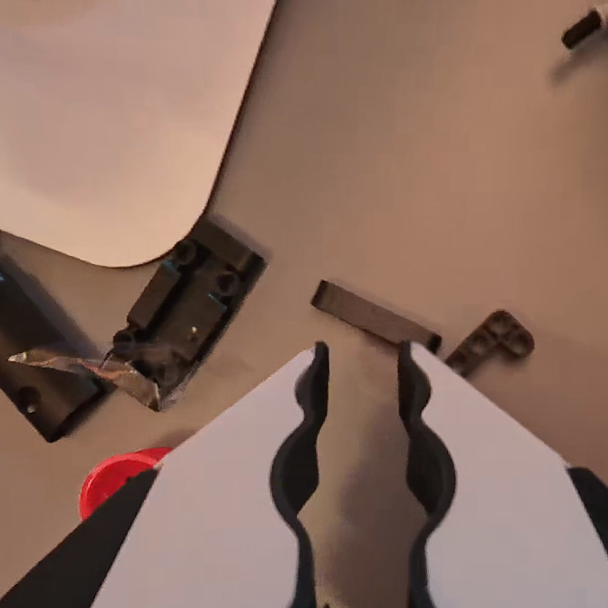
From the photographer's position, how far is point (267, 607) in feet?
0.219

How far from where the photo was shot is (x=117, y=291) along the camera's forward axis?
19.5 centimetres

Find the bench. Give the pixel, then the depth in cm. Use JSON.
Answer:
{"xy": [570, 209], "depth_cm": 17.0}

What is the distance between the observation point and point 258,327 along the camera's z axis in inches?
7.25

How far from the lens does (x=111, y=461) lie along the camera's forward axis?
0.545ft

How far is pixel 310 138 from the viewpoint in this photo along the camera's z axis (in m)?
0.189

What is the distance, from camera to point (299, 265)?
0.184 m

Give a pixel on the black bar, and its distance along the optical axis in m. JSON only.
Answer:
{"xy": [372, 315], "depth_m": 0.170}
